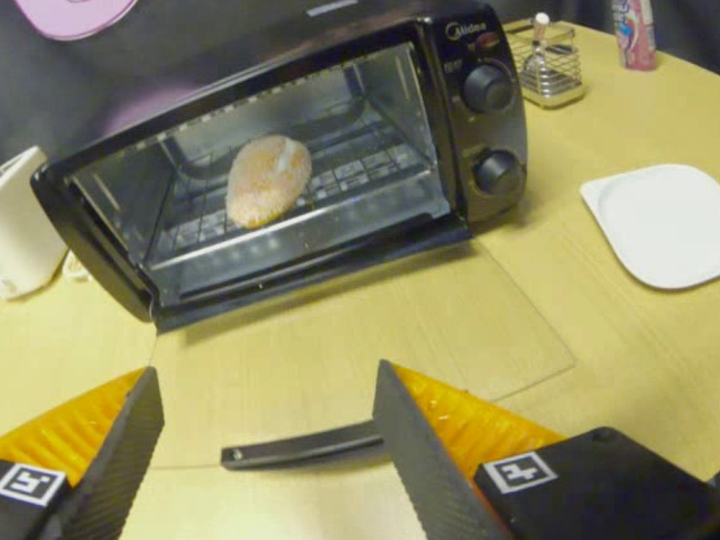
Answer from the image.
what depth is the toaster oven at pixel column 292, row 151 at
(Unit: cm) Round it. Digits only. 30
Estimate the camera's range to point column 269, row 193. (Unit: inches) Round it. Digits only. 11
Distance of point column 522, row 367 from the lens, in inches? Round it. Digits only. 10
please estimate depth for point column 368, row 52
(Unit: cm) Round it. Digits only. 22
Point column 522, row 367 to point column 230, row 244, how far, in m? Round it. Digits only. 0.24
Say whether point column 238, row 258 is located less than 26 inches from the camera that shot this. yes
